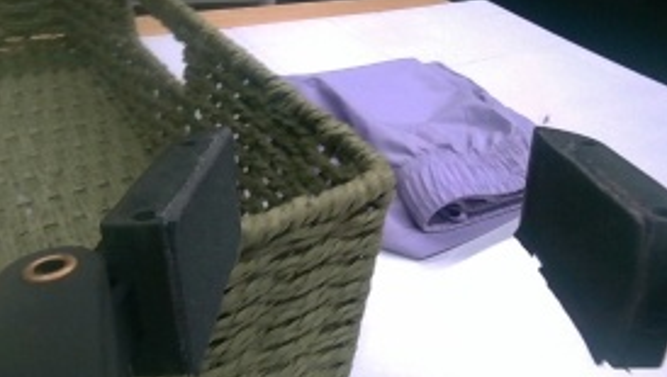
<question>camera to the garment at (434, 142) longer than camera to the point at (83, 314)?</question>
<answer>yep</answer>
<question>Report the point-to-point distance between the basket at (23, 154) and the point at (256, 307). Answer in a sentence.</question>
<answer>Going straight from the basket at (23, 154) to the point at (256, 307) covers 23.9 cm.</answer>
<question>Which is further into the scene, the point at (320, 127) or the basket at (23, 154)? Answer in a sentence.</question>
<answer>Seen from the camera, of the point at (320, 127) and the basket at (23, 154) the further one is the basket at (23, 154).</answer>
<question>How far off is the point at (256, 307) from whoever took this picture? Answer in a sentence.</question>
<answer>The point at (256, 307) has a depth from the camera of 14.9 cm.</answer>
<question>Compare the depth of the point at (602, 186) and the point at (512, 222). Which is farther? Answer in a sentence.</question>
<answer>Of the point at (602, 186) and the point at (512, 222), the one with the larger depth is the point at (512, 222).</answer>
